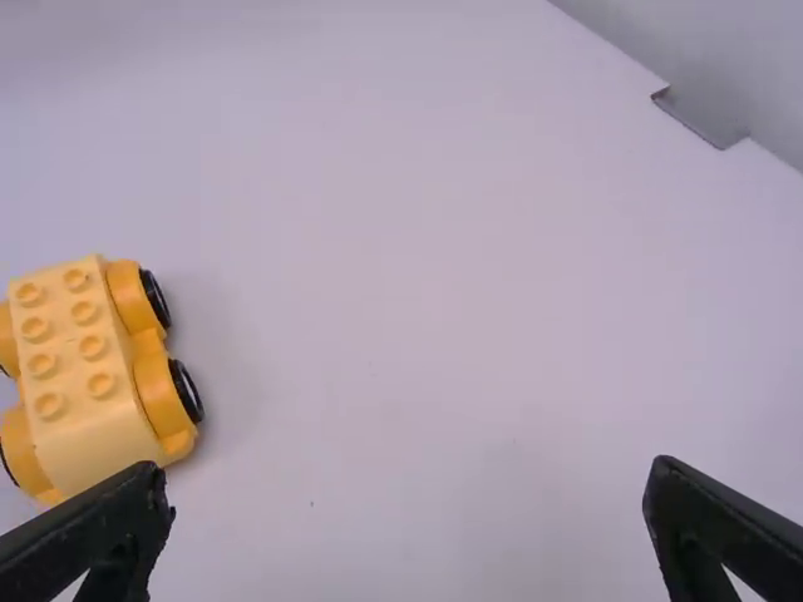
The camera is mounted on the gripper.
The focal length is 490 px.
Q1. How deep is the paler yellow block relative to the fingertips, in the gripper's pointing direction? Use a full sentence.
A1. Only counting the approach direction, the paler yellow block is forward of the fingertip plane by 0.061 meters.

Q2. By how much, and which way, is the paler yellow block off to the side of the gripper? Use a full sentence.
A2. The TCP must translate sideways to align with the paler yellow block, by 0.099 meters to the left.

